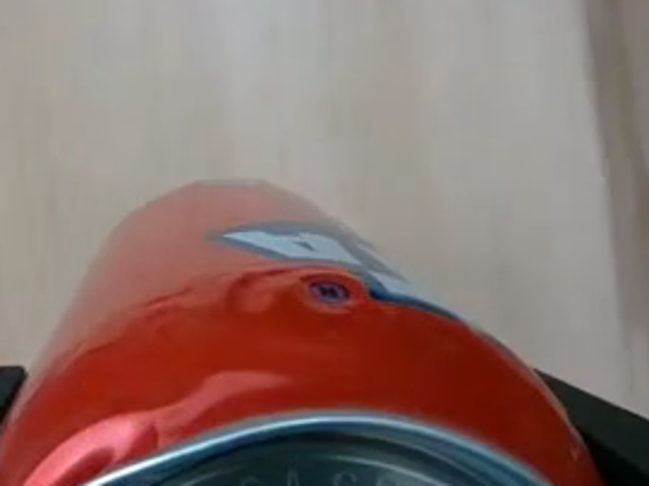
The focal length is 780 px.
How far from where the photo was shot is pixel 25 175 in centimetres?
20.6

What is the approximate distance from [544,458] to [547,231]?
169mm

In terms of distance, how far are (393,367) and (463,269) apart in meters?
0.164

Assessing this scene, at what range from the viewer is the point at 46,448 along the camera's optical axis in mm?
63

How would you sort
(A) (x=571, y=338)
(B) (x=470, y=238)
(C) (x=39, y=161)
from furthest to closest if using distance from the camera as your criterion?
(A) (x=571, y=338), (B) (x=470, y=238), (C) (x=39, y=161)

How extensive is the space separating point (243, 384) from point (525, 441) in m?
0.025

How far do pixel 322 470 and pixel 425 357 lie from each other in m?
0.013

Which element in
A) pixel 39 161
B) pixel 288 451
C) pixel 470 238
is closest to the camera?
pixel 288 451

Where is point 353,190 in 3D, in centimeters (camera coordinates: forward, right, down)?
(22.2, 0.7, -1.5)

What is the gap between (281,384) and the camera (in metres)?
0.062

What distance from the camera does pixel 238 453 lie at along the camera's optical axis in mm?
60

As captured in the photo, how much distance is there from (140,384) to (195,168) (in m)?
0.156

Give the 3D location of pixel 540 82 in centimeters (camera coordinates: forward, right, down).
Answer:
(23.2, 5.9, -4.5)

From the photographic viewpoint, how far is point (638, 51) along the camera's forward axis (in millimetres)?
399

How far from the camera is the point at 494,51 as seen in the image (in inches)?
9.07

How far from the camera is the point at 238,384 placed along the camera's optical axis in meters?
0.062

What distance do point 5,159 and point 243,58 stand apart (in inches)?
2.83

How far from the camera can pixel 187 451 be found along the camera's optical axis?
59mm

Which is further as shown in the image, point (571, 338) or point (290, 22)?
point (571, 338)

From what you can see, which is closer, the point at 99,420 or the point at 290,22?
the point at 99,420

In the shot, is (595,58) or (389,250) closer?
(389,250)

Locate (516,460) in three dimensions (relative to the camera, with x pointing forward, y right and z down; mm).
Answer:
(66, 15, 18)

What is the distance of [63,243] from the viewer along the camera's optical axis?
0.207 metres
